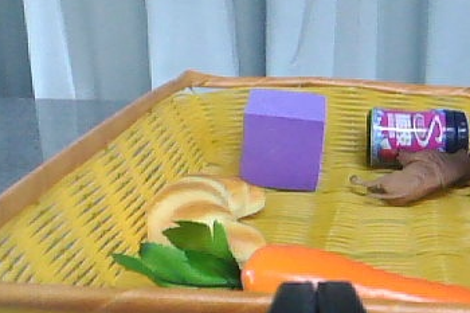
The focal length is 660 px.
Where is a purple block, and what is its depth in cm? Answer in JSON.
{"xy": [285, 120], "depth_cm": 47.3}
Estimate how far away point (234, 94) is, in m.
0.570
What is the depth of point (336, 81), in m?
0.581
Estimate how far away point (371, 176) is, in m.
0.521
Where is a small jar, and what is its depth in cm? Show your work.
Position in the image: (441, 129)
Endpoints: (368, 137), (467, 137)
Size in pixels = 467 - 368 = 99 px
Physical size: about 7.8 cm
Distance from the camera = focal length * physical size / size in pixels = 660 * 7.8 / 99 = 52.0 cm
